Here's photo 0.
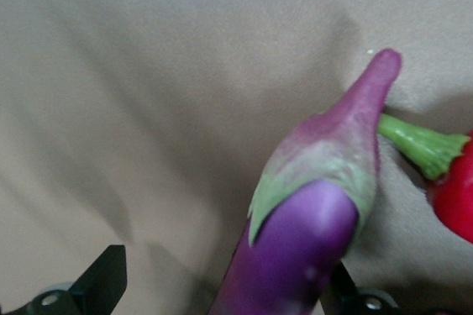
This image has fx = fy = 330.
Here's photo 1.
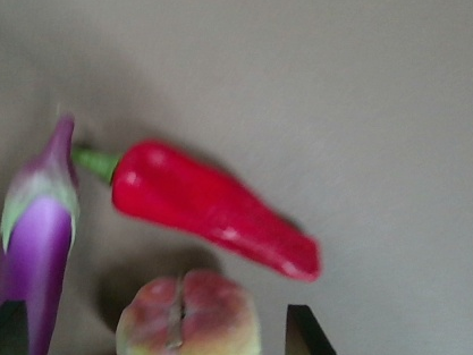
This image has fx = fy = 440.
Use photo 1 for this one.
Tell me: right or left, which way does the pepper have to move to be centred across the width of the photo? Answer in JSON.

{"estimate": "right"}

